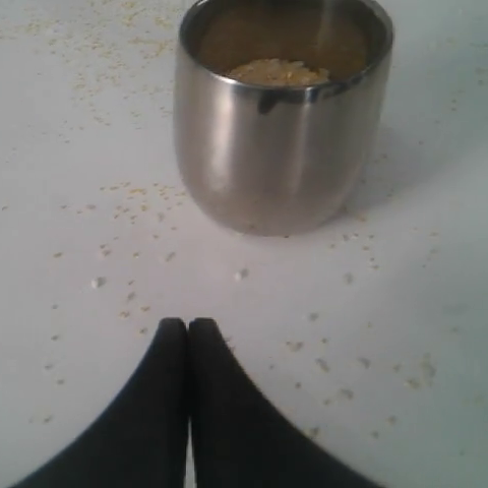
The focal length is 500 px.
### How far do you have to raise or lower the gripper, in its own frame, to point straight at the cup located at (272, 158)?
0.035 metres up

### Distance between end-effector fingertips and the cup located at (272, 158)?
approx 0.070 metres

